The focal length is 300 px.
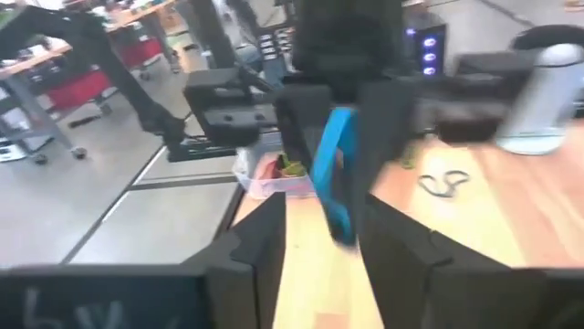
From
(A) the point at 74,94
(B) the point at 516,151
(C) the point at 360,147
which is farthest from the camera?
(A) the point at 74,94

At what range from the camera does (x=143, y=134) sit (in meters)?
3.102

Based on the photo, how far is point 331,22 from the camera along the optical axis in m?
0.167

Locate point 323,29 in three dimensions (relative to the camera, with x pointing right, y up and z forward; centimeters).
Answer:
(1.9, 7.6, 17.0)

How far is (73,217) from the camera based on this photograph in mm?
2168

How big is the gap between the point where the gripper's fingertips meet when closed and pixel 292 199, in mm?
502

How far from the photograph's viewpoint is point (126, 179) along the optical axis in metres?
2.447

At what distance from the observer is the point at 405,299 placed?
2.82 inches

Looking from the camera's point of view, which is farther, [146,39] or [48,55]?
[146,39]

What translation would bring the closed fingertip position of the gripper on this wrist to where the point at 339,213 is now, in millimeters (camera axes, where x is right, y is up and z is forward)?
(10, -3, 17)

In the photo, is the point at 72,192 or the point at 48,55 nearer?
the point at 72,192

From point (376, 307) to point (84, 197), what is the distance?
264.3cm

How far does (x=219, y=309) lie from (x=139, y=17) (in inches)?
191.80

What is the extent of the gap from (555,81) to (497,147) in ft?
0.498

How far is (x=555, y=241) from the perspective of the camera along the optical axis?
0.406 meters

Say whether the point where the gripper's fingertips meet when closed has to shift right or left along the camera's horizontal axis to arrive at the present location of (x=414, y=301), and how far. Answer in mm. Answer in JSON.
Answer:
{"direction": "right", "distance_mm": 18}

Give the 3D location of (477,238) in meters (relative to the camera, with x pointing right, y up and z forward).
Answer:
(0.279, -0.113, 0.438)

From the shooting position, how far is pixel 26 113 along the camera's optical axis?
108.95 inches

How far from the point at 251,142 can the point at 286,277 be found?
323 millimetres

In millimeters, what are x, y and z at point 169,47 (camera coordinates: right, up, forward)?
(-1827, 1748, 4452)

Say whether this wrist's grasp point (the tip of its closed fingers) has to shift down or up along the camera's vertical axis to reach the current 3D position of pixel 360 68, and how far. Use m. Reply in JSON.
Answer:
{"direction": "up", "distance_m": 0.072}

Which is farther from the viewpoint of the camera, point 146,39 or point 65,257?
point 146,39

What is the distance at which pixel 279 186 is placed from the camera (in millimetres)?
614

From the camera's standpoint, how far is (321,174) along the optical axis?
13.0 centimetres

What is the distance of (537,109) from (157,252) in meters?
1.805

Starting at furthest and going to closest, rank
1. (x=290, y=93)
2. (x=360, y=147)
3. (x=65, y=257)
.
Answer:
1. (x=65, y=257)
2. (x=290, y=93)
3. (x=360, y=147)

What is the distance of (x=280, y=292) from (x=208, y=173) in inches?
75.39
